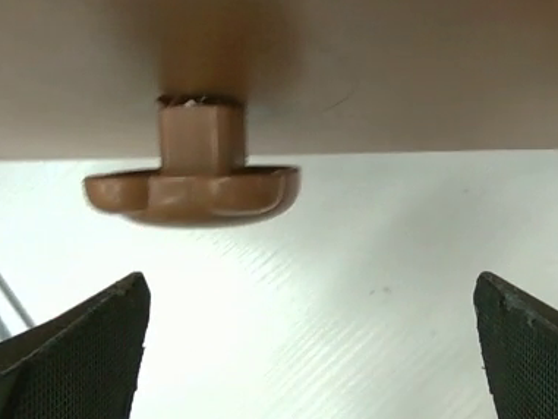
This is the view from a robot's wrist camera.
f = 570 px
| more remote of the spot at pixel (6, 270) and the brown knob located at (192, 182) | The spot at pixel (6, 270) |
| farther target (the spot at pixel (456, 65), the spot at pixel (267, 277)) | The spot at pixel (267, 277) |
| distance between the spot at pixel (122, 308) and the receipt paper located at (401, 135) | Not in the image |
